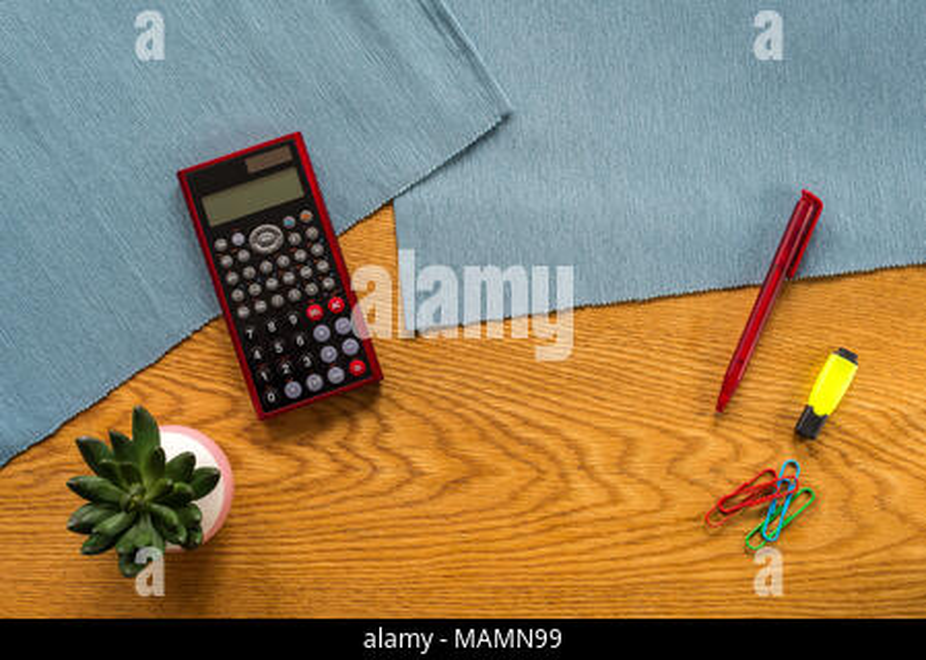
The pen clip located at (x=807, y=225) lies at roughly 60.2 cm from the camera.
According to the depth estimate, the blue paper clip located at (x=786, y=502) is 60.4 cm from the camera.
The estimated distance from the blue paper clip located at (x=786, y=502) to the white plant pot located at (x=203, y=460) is 33.7 cm.
